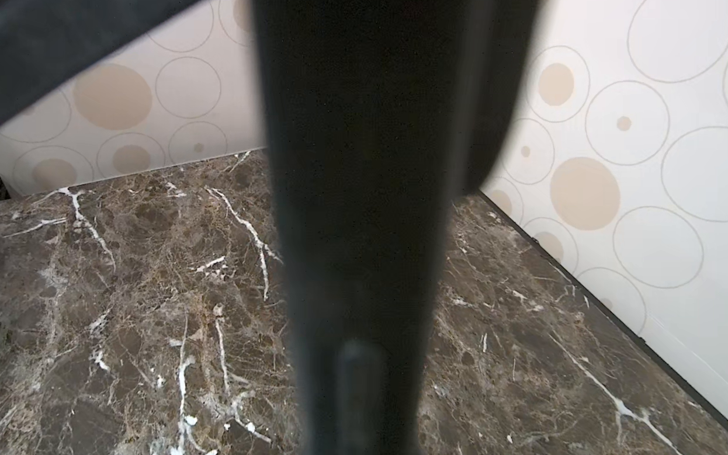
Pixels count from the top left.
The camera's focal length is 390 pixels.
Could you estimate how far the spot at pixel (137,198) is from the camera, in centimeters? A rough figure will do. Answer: roughly 59 cm
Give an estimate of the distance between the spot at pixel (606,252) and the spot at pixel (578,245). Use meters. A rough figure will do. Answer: roughly 0.04 m
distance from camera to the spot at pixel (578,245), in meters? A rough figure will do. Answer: roughly 0.62 m
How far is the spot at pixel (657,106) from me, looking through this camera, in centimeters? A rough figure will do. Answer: roughly 47 cm
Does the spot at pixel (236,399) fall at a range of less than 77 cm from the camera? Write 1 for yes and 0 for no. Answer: 1
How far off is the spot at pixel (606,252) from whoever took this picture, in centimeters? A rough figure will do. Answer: roughly 58 cm
